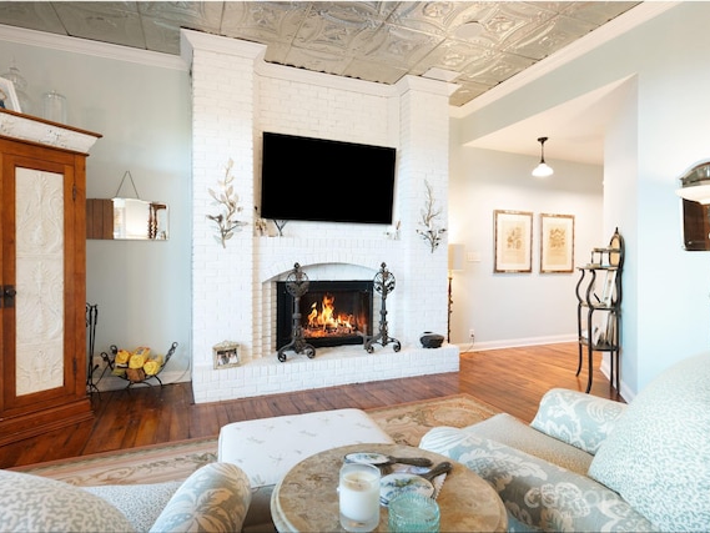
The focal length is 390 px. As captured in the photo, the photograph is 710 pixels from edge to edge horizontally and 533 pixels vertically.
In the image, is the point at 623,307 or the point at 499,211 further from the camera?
the point at 499,211

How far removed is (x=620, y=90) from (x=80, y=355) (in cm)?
480

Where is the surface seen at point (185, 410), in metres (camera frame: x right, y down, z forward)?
(-1.33, 1.12, 3.00)

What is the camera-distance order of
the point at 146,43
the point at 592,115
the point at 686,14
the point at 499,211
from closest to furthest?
the point at 686,14 < the point at 146,43 < the point at 592,115 < the point at 499,211

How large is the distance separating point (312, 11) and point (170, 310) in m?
2.82

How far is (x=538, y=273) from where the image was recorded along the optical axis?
17.9ft

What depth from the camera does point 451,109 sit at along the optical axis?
4.90 metres

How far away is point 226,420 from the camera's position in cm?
284

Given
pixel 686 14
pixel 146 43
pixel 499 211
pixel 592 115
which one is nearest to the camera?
pixel 686 14

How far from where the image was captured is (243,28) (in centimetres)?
318

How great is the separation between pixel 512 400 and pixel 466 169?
291cm

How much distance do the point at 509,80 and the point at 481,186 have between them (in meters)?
1.28

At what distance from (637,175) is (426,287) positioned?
207 centimetres

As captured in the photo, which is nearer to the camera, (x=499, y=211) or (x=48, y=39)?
(x=48, y=39)

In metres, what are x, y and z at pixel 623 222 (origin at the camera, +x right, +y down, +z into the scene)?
(2.31, -0.38, 3.41)

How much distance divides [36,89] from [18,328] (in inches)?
81.3

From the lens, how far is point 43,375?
8.47 feet

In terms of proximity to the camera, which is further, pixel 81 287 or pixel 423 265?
pixel 423 265

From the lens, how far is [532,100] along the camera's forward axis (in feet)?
13.3

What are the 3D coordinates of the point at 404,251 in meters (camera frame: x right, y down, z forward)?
(0.54, -0.16, 4.25)

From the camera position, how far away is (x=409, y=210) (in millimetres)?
4184

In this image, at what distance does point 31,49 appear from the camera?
3156mm

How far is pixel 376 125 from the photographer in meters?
4.34
